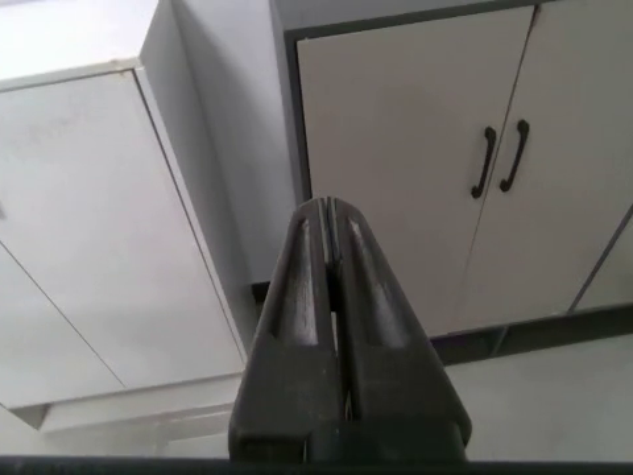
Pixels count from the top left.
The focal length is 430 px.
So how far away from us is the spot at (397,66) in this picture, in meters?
Along the camera's viewing axis, the spot at (397,66) is 0.517 meters out.

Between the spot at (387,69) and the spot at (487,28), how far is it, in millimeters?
The distance of the spot at (487,28) from the spot at (387,69) is about 124 millimeters.

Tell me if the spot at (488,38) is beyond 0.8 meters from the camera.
No

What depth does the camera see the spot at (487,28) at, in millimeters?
The camera sees the spot at (487,28) at a depth of 510 millimeters.

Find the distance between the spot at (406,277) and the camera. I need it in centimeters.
The camera is separated from the spot at (406,277) by 83.4 centimeters.

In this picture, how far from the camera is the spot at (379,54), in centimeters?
The camera is separated from the spot at (379,54) by 50.0 centimeters.

